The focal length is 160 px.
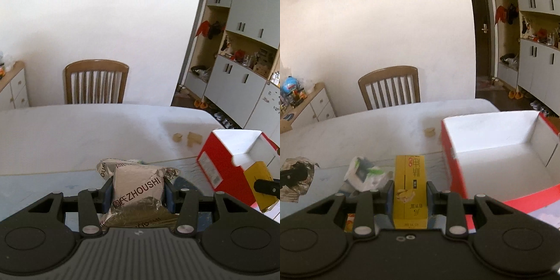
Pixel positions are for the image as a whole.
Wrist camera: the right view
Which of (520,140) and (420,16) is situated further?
(420,16)

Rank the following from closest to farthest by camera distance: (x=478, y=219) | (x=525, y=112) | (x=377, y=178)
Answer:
1. (x=478, y=219)
2. (x=377, y=178)
3. (x=525, y=112)

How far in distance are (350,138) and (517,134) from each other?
527 millimetres

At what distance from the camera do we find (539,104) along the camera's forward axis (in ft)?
5.975

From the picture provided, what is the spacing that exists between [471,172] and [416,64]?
3.486ft

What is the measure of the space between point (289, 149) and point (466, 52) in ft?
4.457

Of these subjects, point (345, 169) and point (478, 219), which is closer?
point (478, 219)

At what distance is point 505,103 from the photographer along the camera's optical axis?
6.934ft

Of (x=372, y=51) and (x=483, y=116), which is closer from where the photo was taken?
(x=483, y=116)

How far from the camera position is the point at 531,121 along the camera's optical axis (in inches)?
14.12

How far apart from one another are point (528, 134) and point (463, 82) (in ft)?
3.451

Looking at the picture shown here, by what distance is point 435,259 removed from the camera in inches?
1.62

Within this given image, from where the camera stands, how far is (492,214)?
0.213 feet

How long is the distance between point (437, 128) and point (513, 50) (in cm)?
293.7

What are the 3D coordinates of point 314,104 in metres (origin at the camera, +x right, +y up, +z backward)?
(-0.750, 0.262, -0.950)

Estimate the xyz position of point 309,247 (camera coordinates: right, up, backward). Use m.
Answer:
(-0.038, -0.037, -0.036)

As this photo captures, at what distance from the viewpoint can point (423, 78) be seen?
4.111 feet

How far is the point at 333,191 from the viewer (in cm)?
35.0

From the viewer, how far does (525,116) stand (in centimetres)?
34.9

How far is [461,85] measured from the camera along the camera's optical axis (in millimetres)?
1327

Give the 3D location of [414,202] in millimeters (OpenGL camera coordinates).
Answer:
(-5, -51, -123)

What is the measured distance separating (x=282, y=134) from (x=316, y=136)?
351 millimetres

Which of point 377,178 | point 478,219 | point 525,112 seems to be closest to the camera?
point 478,219
